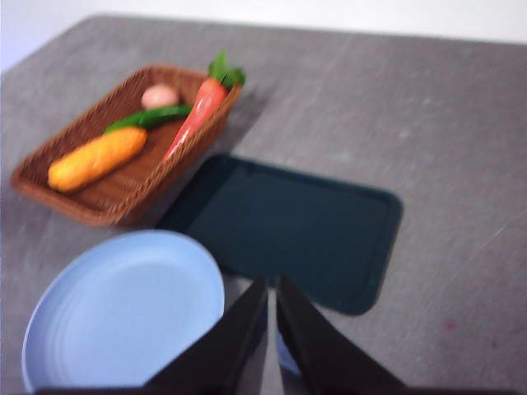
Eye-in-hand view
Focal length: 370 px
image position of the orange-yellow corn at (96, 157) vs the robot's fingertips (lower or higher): Higher.
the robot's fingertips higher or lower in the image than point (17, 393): Higher.
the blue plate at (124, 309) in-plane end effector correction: Left 15.3 centimetres, down 18.1 centimetres.
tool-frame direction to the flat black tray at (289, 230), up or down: Down.
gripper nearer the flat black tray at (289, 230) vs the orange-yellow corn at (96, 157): The flat black tray.
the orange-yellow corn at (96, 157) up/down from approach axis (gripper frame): Down 6.0 centimetres.
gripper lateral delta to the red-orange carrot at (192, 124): Left 10.5 centimetres.
